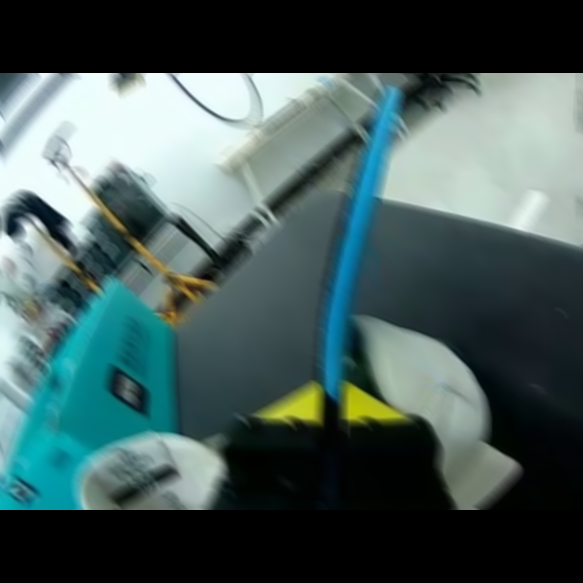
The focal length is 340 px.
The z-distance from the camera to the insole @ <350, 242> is 0.10 meters.
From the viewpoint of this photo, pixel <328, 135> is 3.06 meters away.
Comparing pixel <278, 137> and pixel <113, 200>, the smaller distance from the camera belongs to pixel <113, 200>.
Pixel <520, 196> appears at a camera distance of 1.26 meters.
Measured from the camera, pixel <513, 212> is 1.24 meters away.
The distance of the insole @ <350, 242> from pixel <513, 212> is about 1.54 meters.
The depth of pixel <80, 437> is 0.24 meters.
